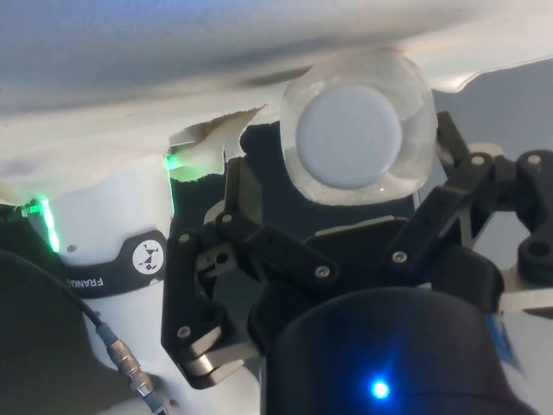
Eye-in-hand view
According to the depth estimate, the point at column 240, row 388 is 62cm from the camera.
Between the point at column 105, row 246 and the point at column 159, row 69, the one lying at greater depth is the point at column 105, row 246.
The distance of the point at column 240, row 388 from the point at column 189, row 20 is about 57cm.
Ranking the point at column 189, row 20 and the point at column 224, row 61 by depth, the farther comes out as the point at column 224, row 61.
